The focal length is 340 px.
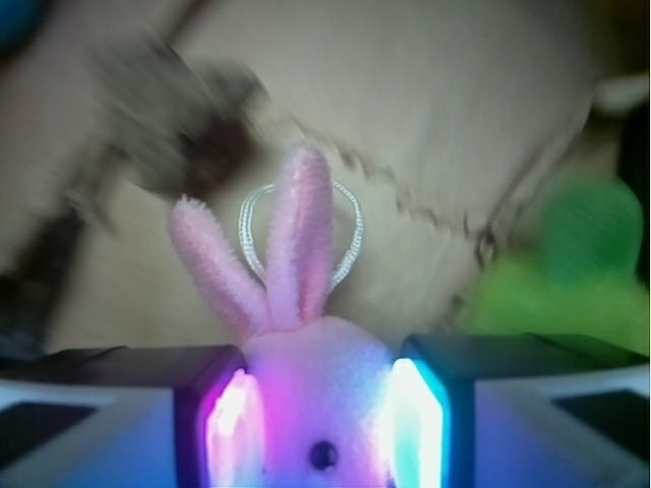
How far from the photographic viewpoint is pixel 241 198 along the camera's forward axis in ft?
0.303

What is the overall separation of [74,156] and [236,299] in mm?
60

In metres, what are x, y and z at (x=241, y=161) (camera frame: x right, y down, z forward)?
(-0.019, -0.024, 0.093)

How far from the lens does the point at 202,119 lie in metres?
0.065

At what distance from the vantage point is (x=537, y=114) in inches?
3.61

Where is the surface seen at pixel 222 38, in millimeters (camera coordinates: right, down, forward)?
(-25, -61, 94)

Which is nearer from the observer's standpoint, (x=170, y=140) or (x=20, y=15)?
(x=170, y=140)

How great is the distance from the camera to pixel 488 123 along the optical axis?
92mm

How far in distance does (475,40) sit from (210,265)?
0.319 feet

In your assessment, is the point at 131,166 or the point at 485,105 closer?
the point at 131,166

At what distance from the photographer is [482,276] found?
89 mm

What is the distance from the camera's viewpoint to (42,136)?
9.4 centimetres

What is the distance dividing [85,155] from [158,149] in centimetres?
3.5

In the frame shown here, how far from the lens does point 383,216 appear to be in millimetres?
91

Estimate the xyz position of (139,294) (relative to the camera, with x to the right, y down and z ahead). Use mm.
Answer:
(-47, 13, 92)

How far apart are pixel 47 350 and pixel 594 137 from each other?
168 mm

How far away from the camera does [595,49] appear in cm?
9.1

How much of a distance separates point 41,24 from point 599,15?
178mm

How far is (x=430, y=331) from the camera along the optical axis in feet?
0.297

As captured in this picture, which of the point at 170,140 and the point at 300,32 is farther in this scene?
the point at 300,32
